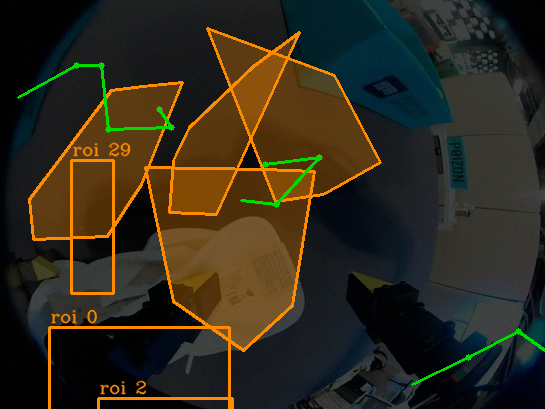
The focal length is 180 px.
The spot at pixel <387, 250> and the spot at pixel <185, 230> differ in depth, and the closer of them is the spot at pixel <185, 230>.
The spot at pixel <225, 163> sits 0.16 meters from the camera.
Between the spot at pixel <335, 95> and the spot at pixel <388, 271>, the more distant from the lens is the spot at pixel <388, 271>.
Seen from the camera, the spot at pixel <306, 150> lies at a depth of 0.21 meters.
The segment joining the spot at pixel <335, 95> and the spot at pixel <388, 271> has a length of 0.36 meters.
